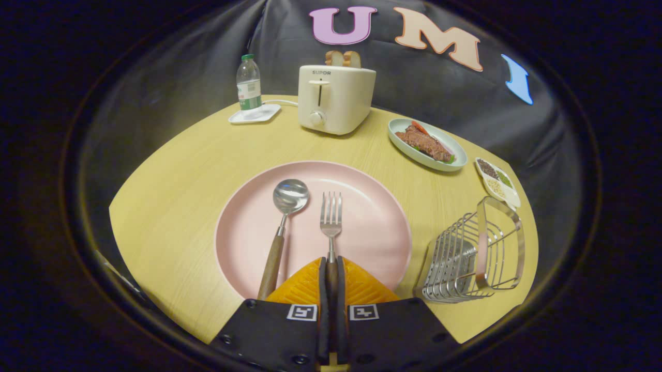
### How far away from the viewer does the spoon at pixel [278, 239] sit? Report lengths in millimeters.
Approximately 150 mm.

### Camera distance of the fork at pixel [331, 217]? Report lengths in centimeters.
That's 19.4 cm.

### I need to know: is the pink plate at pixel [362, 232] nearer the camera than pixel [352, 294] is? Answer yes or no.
no

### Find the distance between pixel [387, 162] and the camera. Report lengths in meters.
Close to 0.291 m.

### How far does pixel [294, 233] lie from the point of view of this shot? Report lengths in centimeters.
Approximately 18.1 cm.

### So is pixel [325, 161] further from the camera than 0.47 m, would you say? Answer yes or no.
no

